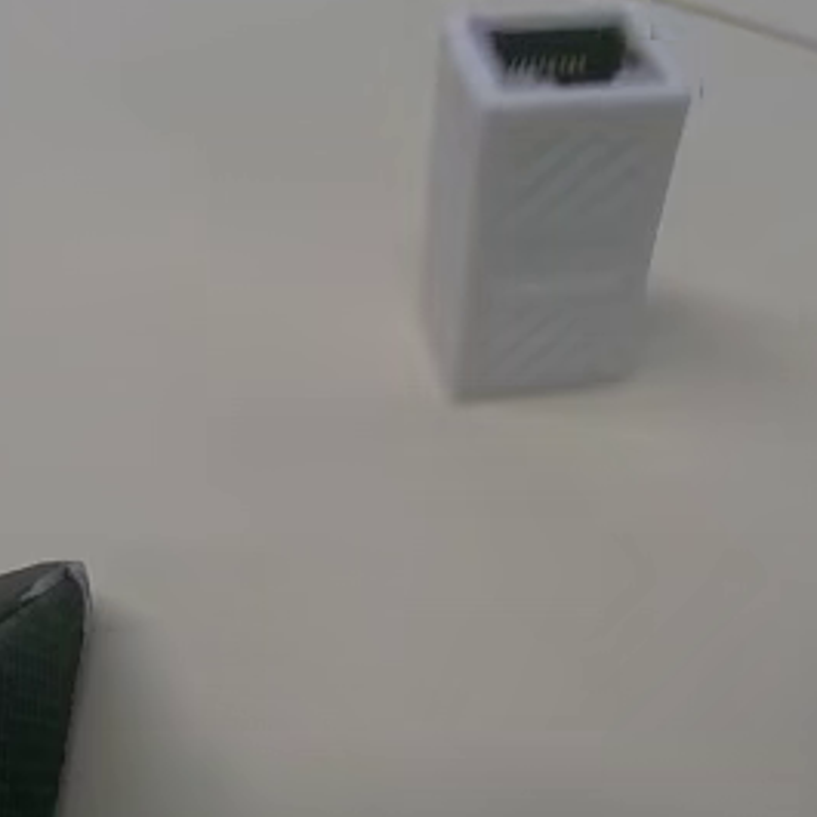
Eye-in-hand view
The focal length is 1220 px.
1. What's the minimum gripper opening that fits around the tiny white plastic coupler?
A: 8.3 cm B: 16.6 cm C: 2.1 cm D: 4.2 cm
C: 2.1 cm
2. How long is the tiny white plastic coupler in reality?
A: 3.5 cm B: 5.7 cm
A: 3.5 cm
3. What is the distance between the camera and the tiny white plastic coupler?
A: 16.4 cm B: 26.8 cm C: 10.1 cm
C: 10.1 cm
